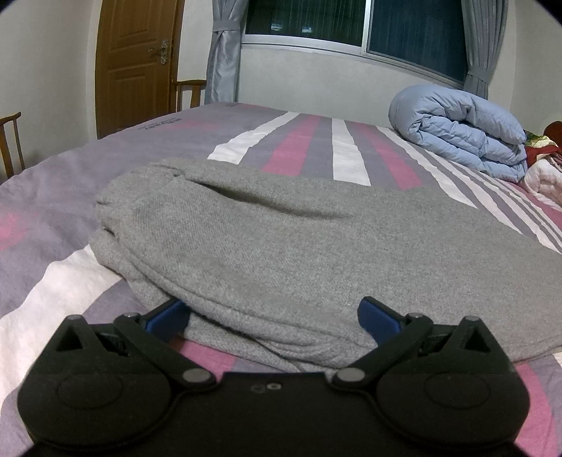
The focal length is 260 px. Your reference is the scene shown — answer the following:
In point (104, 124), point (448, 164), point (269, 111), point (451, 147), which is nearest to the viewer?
point (448, 164)

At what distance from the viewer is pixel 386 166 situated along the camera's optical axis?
0.439 metres

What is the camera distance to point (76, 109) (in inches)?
56.94

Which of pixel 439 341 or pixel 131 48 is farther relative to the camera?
pixel 131 48

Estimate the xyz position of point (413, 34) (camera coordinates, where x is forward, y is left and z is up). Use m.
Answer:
(1.186, -0.934, 1.356)

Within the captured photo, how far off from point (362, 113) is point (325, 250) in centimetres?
160.8

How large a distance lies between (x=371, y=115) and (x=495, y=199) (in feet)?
4.254

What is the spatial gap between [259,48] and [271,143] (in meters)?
1.362

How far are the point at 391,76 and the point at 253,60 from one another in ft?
2.965

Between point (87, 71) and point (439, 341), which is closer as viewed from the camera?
point (439, 341)

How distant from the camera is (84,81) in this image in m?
1.406

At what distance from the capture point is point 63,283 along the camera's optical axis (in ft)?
0.439

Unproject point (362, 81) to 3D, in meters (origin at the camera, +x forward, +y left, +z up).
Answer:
(1.393, -0.554, 0.981)

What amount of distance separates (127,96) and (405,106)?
6.056ft

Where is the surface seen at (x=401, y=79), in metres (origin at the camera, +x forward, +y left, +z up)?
(1.342, -0.823, 1.014)

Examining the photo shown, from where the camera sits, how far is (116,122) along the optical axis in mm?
1640

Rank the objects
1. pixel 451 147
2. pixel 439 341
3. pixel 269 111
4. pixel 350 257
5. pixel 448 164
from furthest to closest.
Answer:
pixel 269 111, pixel 451 147, pixel 448 164, pixel 350 257, pixel 439 341

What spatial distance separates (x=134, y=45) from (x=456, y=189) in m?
2.112

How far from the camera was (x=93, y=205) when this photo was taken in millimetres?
225

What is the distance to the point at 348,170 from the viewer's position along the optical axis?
0.385m

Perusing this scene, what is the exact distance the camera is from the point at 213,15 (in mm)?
1226

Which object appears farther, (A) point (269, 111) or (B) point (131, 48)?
(B) point (131, 48)

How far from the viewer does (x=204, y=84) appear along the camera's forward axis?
1442 mm
